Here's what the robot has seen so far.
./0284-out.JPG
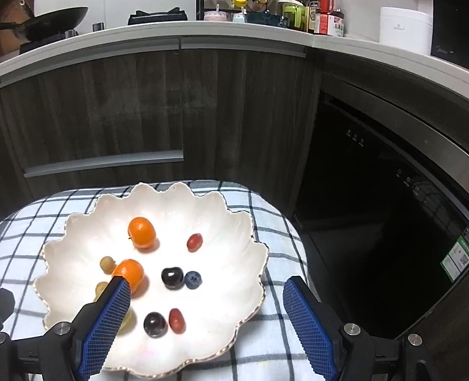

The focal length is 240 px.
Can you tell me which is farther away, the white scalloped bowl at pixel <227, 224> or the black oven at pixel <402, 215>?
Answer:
the black oven
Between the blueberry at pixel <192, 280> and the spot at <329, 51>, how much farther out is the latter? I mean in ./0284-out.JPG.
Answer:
26.9cm
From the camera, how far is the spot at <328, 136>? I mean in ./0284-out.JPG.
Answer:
65.1cm
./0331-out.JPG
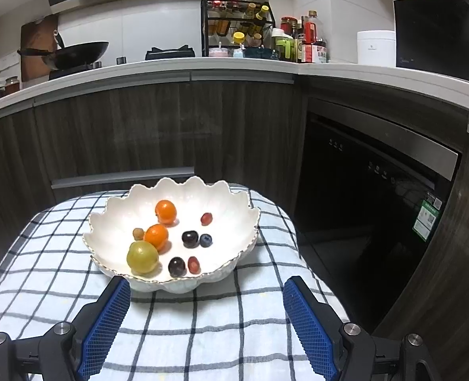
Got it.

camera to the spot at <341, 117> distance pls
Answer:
61.6cm
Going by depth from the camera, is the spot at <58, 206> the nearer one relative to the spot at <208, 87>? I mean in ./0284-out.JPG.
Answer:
yep
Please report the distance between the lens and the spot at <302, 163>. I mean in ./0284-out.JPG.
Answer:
82.2cm
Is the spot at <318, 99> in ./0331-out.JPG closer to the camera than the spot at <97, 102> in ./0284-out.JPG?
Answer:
nope
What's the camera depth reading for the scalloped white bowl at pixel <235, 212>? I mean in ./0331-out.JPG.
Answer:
44.0cm
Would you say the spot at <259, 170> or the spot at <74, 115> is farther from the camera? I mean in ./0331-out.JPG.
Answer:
the spot at <259, 170>
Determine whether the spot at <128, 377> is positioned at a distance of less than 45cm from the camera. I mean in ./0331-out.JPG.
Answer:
yep
